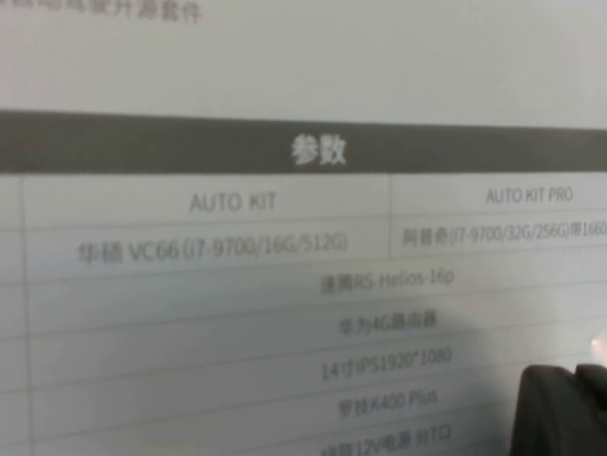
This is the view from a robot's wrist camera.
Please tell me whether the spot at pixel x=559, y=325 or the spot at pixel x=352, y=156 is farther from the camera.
The spot at pixel x=559, y=325 is farther.

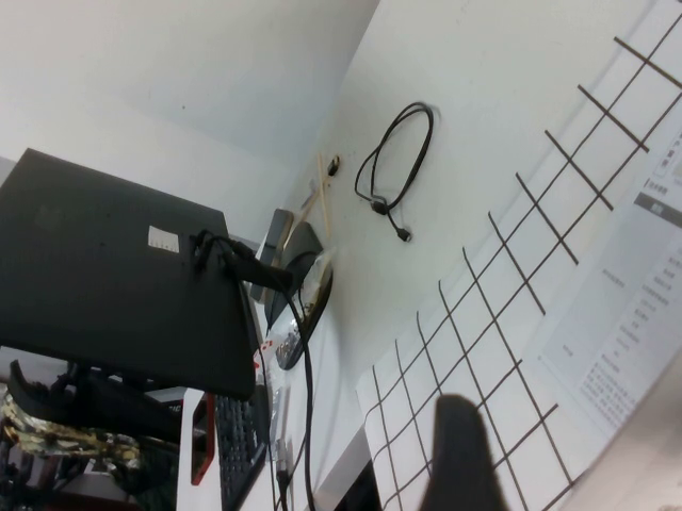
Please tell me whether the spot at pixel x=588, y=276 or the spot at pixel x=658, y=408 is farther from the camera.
The spot at pixel x=588, y=276 is farther.

